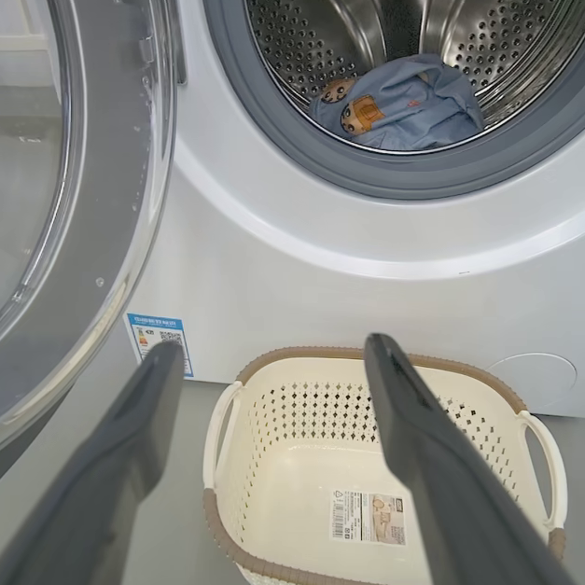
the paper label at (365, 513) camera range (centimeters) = 47.4
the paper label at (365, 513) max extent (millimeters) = 76
